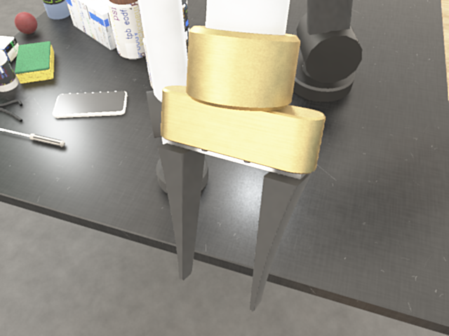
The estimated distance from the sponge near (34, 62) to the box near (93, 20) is 17.1 centimeters.
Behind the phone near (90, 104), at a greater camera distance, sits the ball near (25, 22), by 15.2 centimeters.
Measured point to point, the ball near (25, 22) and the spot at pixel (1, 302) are 89.2 centimeters apart.
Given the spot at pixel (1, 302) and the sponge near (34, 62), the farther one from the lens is the spot at pixel (1, 302).
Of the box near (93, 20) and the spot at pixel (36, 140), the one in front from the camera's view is the spot at pixel (36, 140).
